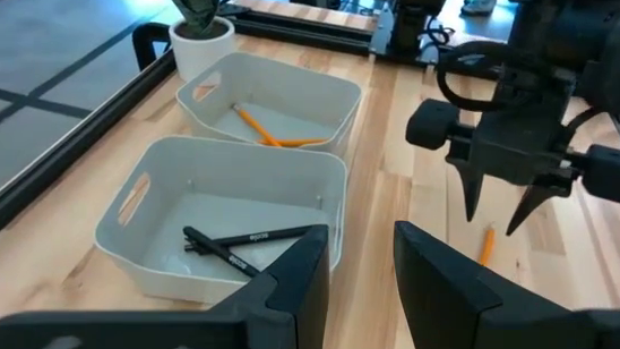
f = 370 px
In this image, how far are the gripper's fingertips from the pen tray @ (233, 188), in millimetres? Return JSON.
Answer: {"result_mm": 318}
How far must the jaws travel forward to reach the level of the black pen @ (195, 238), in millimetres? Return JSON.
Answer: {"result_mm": 216}
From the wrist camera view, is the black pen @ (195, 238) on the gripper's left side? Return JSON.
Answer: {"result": true}
